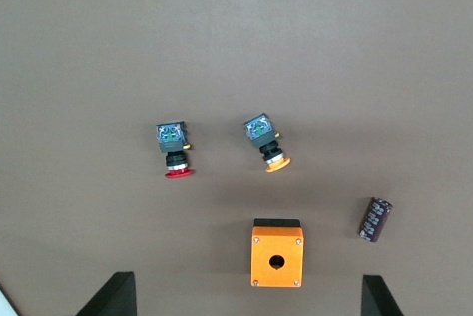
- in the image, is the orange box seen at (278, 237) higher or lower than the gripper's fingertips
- The orange box seen at (278, 237) is higher in the image.
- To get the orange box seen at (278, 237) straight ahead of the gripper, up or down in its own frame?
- The gripper should go down.
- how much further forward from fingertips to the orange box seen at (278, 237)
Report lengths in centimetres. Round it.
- Approx. 37 cm.
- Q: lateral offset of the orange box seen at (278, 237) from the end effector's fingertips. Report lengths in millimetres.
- 16 mm right, roughly.
